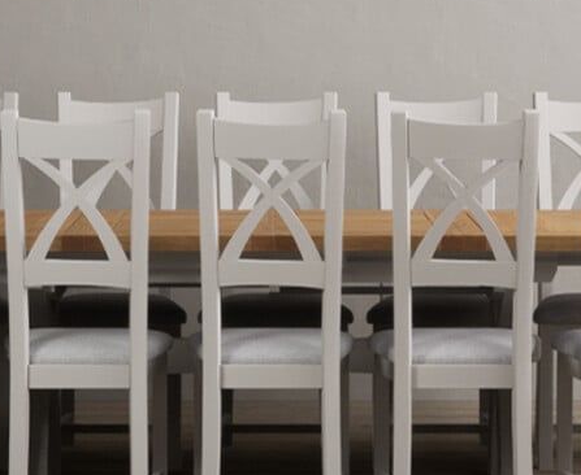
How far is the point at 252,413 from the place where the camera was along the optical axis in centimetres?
597

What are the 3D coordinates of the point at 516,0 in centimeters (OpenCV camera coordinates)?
(88, -93, 613)

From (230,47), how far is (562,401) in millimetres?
2287

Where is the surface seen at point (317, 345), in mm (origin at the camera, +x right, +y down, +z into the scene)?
(73, 289, 4135)

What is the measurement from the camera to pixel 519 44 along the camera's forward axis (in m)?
6.14

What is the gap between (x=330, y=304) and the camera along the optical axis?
13.3 ft

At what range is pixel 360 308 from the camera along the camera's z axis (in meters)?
6.52

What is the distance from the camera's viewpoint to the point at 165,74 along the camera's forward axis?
6142 mm

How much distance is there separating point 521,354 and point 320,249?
619 mm

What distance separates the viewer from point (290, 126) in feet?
13.0

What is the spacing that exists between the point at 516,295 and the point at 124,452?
69.3 inches

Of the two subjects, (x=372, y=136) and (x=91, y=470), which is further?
(x=372, y=136)

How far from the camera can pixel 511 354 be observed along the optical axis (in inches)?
162

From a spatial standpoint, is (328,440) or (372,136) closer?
(328,440)

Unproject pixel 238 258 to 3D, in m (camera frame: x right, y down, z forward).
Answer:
(-0.14, 0.06, 4.08)

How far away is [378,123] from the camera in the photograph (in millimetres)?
5683

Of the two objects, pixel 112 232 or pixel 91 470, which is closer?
pixel 112 232

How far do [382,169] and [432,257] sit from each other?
1459 mm

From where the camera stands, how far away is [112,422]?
582 centimetres

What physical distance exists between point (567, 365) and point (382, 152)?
1.43m

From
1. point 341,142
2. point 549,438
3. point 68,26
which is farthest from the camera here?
point 68,26

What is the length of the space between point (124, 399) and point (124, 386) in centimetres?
227

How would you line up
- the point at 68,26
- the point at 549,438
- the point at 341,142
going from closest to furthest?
the point at 341,142 < the point at 549,438 < the point at 68,26
